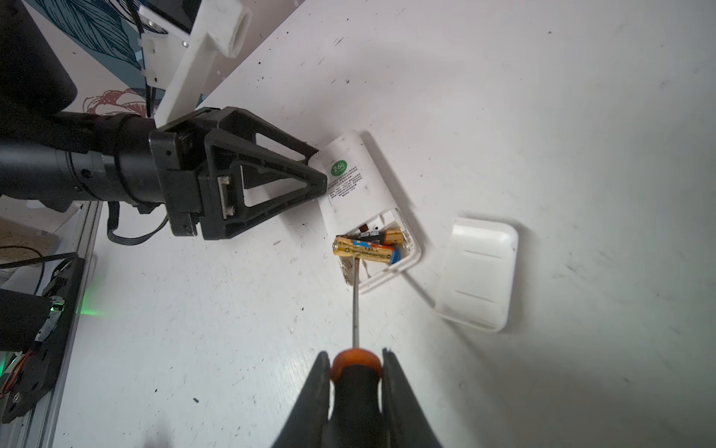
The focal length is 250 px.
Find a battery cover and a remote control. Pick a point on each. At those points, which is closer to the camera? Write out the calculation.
Battery cover: pixel (477, 276), depth ~ 13.9 cm
Remote control: pixel (354, 187), depth ~ 18.6 cm
Comparison: 13.9 < 18.6
Closer: battery cover
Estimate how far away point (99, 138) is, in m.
0.16
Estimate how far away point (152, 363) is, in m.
0.23
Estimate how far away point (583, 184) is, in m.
0.14
